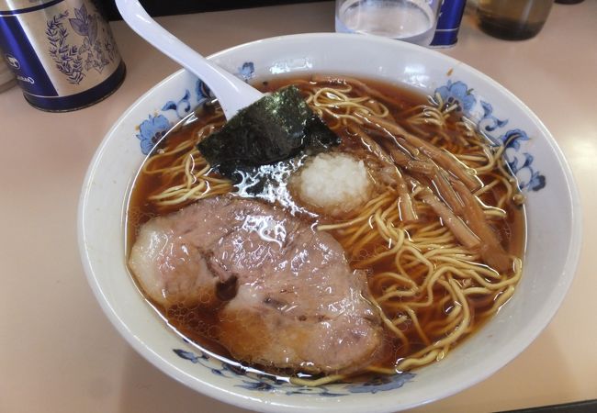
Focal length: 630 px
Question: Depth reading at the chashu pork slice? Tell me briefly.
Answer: It's 0.258 m away.

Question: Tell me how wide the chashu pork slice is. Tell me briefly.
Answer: My estimate is 0.061 m.

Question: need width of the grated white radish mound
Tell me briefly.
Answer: 0.035 m or so.

